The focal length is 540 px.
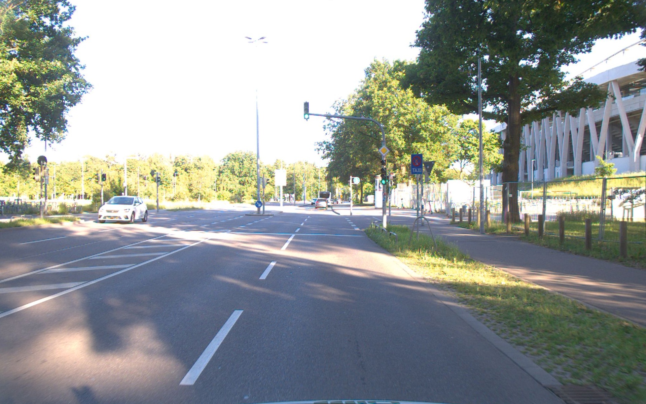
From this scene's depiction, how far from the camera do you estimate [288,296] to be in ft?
28.0

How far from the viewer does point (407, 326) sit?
266 inches

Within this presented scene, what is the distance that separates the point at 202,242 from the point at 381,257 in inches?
252

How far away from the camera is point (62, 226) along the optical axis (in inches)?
968

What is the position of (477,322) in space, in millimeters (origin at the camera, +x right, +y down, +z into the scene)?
(1931, 1524, 7041)

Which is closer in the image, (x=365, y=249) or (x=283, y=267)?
(x=283, y=267)

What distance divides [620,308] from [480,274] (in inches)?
136

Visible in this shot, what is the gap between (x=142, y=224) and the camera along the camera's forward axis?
28.5 metres

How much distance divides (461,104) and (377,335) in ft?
80.0

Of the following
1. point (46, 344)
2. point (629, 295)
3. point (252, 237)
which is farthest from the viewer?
point (252, 237)

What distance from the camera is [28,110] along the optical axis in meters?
25.4

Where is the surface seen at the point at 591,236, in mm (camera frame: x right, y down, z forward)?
(8788, 1200, 18120)

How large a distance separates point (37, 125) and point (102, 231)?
1172 centimetres

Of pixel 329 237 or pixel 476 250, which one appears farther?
pixel 329 237

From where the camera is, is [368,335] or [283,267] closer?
[368,335]

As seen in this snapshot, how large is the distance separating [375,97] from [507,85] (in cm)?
4765

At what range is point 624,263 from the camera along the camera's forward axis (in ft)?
40.3

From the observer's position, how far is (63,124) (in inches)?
1207

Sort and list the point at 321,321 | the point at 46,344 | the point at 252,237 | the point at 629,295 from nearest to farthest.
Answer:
the point at 46,344, the point at 321,321, the point at 629,295, the point at 252,237

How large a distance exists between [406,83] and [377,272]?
61.5 ft

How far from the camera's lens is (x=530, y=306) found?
773 centimetres

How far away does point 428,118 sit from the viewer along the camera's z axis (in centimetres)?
7077

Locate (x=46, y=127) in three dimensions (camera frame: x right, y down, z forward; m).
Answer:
(-15.69, -3.77, 30.25)
